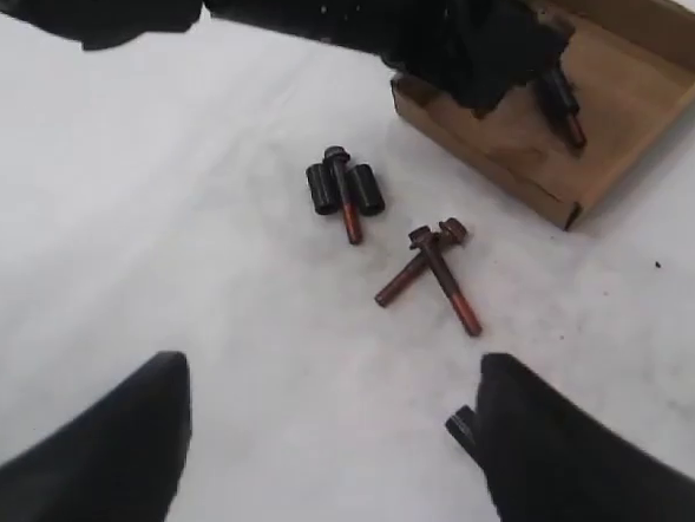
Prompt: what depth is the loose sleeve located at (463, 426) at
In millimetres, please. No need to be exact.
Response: Estimated at 329 millimeters.

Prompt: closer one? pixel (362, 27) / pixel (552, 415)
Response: That would be pixel (552, 415).

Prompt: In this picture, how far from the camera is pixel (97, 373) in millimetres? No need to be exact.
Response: Around 395 millimeters.

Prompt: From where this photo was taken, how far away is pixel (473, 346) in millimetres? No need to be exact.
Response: Roughly 356 millimeters from the viewpoint.

